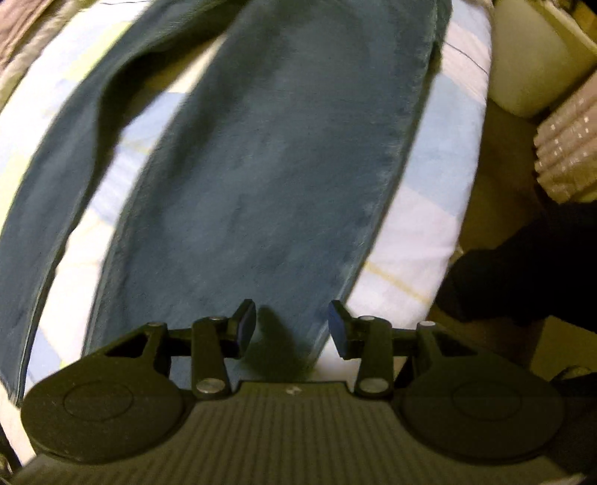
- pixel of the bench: no bench in this image
- the bed at (429, 209) observed depth (cm): 18.9
- pixel of the jeans: (261, 179)
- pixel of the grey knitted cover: grey knitted cover not found
